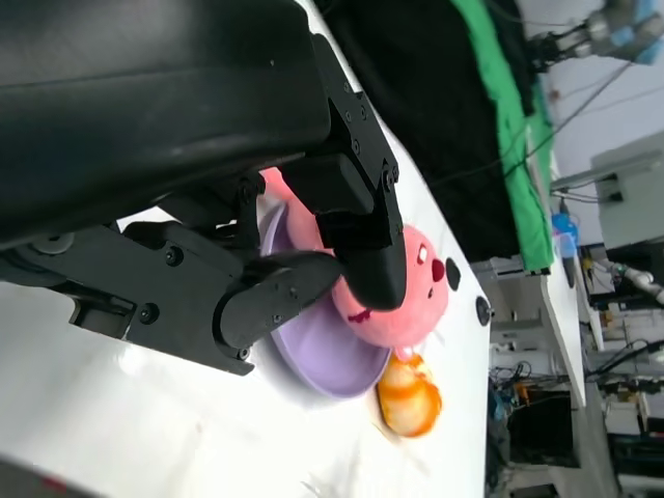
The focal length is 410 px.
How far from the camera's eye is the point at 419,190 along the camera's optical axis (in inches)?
25.78

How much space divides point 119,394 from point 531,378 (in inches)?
92.48

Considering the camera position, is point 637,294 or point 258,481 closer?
point 258,481

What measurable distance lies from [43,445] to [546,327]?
126.4 centimetres

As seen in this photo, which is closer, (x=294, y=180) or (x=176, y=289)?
(x=176, y=289)

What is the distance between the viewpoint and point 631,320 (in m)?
3.845

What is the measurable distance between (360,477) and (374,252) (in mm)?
325

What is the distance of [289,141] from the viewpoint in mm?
83

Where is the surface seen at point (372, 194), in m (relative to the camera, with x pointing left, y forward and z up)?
(-0.012, 0.139, 0.018)

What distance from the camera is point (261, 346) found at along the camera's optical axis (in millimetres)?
325

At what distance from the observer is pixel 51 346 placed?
0.685 ft

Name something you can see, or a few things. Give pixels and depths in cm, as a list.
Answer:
- plate (323, 367): 37.5 cm
- doll (420, 285): 35.0 cm

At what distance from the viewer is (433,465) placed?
1.694 feet

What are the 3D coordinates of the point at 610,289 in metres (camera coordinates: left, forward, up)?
(-1.552, 2.318, -0.233)

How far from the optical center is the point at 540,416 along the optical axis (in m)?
2.166

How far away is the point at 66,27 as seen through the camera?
53mm

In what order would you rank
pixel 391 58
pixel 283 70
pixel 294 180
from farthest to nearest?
1. pixel 391 58
2. pixel 294 180
3. pixel 283 70
